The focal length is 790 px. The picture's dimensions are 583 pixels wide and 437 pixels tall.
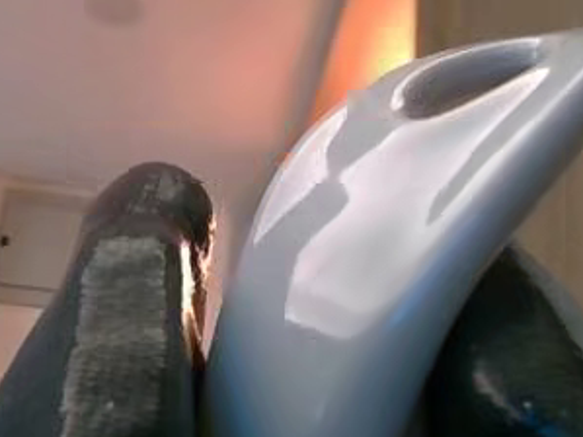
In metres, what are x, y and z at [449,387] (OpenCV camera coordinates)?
(0.012, 0.013, 0.061)

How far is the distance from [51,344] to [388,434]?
0.085ft

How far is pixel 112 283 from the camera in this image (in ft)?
0.195

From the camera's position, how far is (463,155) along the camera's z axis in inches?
2.54

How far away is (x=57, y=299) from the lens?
0.061 metres

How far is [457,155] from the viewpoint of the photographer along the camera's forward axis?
0.065m

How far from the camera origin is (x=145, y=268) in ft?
0.200

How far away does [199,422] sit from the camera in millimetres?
64

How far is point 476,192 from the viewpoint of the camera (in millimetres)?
62

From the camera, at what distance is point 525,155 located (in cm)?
6.3

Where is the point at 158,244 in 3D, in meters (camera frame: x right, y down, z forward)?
(-0.011, 0.002, 0.063)

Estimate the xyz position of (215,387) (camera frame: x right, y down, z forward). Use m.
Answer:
(-0.006, 0.014, 0.065)

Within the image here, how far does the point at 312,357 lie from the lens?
62 millimetres
